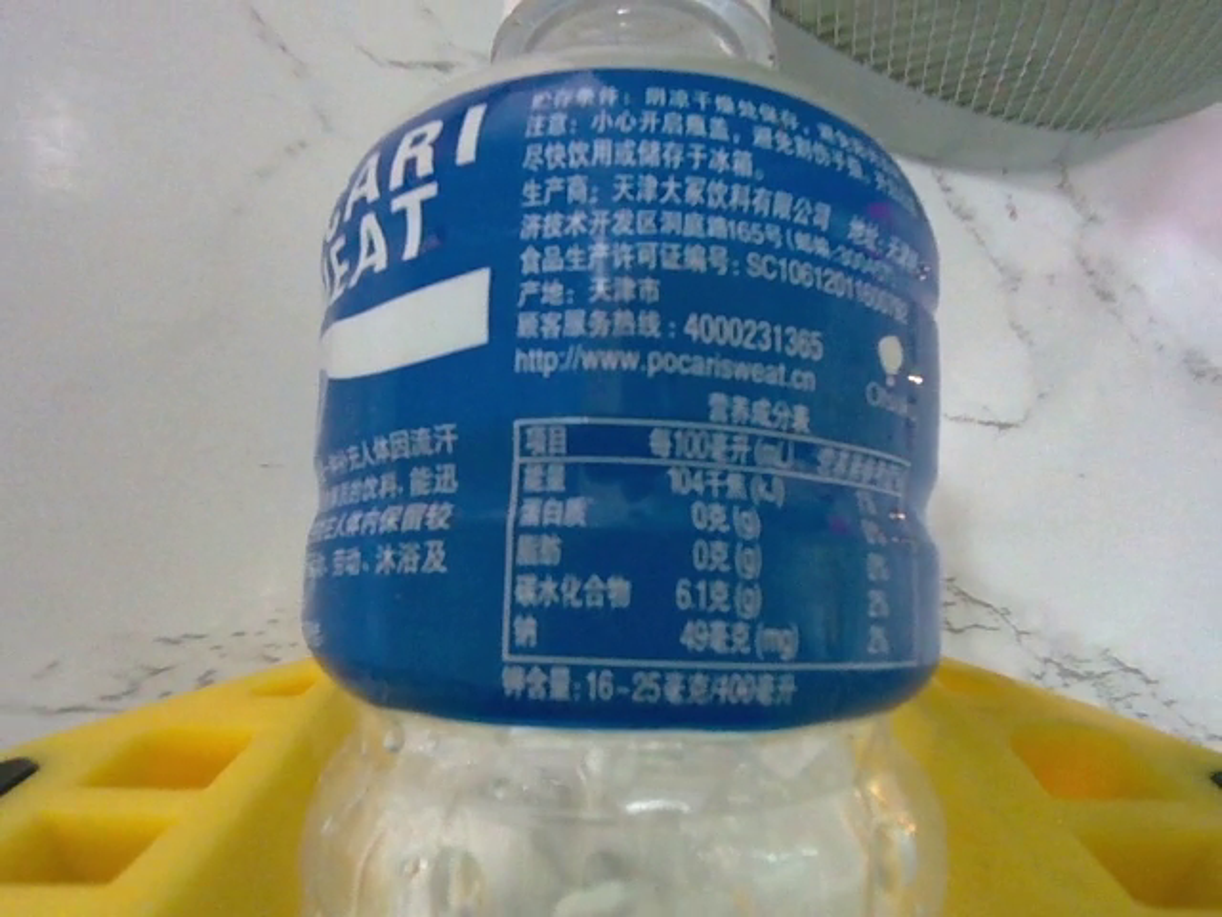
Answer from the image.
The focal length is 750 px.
Prompt: How wide does the hand have to open to take the blue label (mm)? Leave out the unit.
Response: 63

